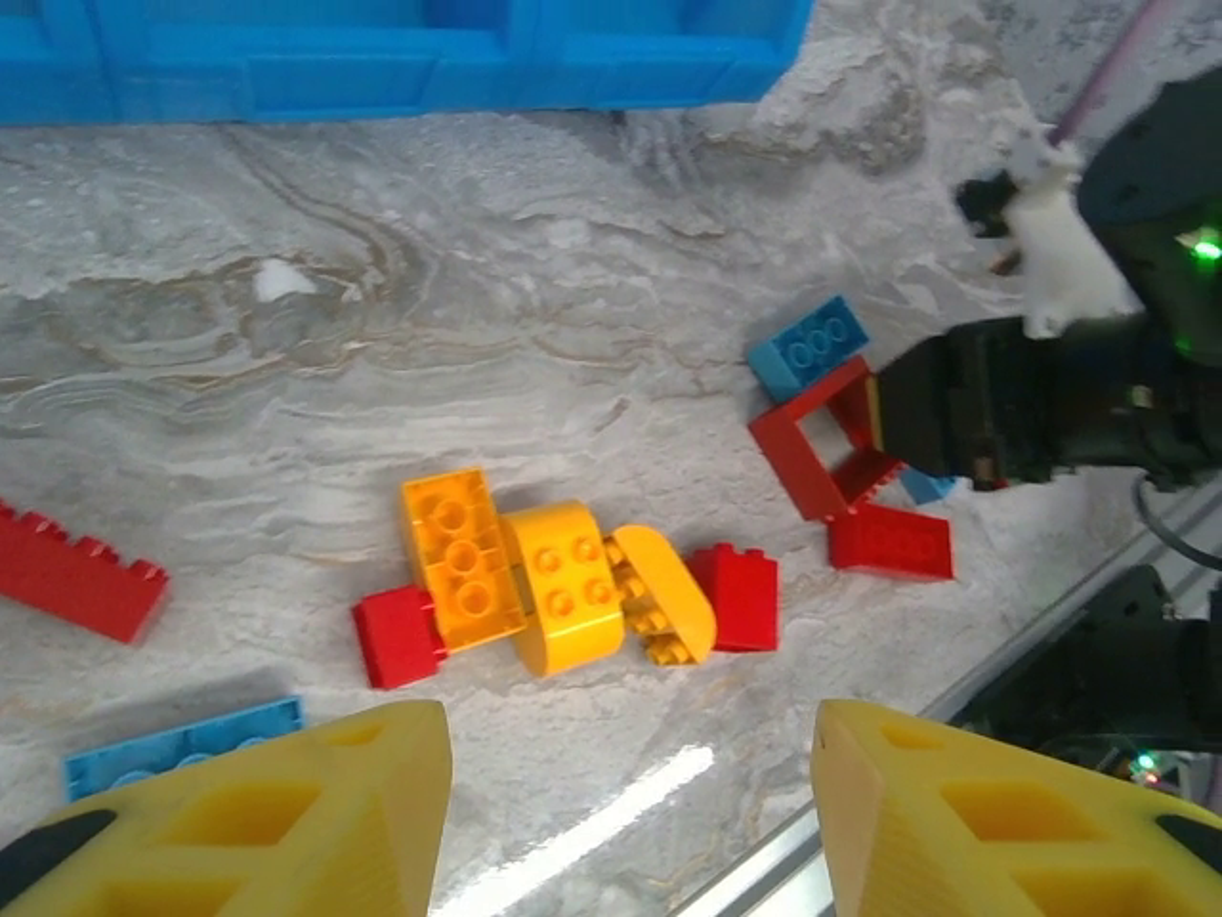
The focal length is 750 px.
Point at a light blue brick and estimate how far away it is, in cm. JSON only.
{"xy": [791, 362], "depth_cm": 37.2}
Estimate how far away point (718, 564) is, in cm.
31.3
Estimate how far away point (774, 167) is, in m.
0.437
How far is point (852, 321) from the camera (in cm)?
39.9
